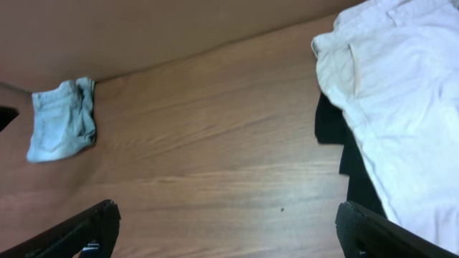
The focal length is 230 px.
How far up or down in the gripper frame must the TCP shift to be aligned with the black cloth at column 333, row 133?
Shift 0.140 m down.
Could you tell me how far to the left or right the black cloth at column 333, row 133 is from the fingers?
0.219 m right, approximately.
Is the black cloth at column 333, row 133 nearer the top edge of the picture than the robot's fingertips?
Yes.
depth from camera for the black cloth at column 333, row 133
The black cloth at column 333, row 133 sits about 0.484 m away.
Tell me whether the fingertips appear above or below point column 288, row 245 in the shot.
The fingertips appear above point column 288, row 245 in the shot.
